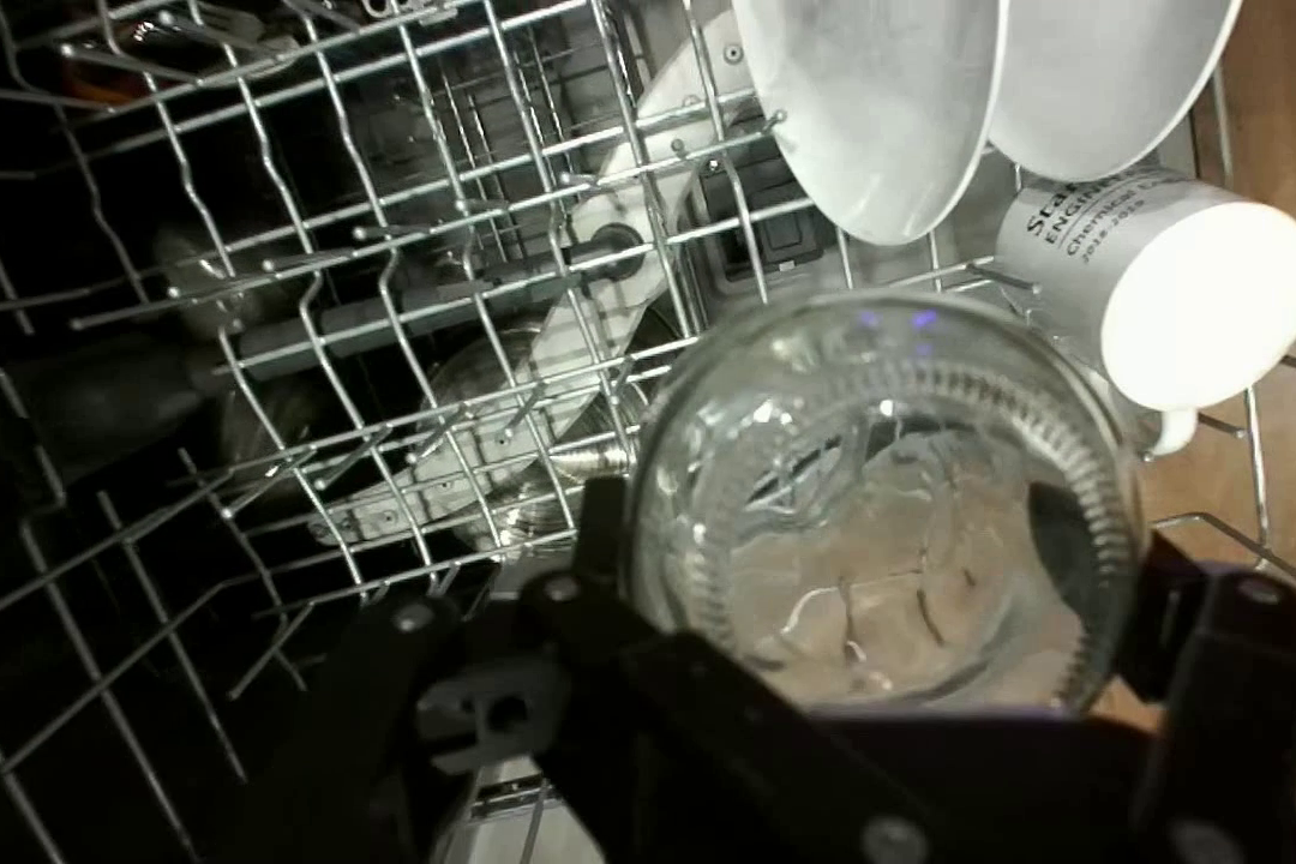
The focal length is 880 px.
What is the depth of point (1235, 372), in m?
0.336
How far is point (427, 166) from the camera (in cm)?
43.1
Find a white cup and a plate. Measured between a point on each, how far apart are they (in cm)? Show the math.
White cup: pixel (1170, 265), depth ≈ 31.3 cm
Plate: pixel (876, 70), depth ≈ 31.7 cm
Gap across the image ≈ 12.6 cm
Depth gap = 31.7 − 31.3 = 0.4 cm
Straight-line distance = √(gap across the image² + depth gap²) = √(12.6² + 0.4²) = 12.6 cm
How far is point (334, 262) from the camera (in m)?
0.426
